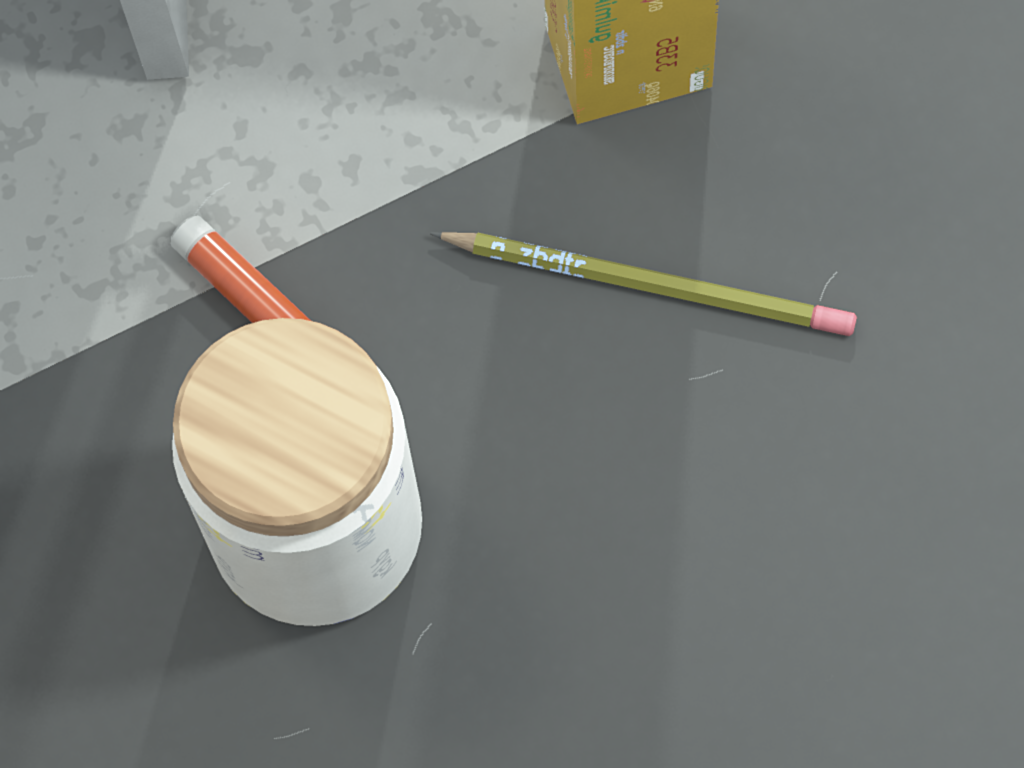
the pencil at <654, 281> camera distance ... 97.3 centimetres
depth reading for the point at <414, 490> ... 91.6 centimetres
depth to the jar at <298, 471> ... 84.9 centimetres
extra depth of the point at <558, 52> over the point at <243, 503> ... 14.7 centimetres
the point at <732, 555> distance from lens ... 94.9 centimetres
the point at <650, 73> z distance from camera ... 97.7 centimetres
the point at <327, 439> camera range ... 85.2 centimetres
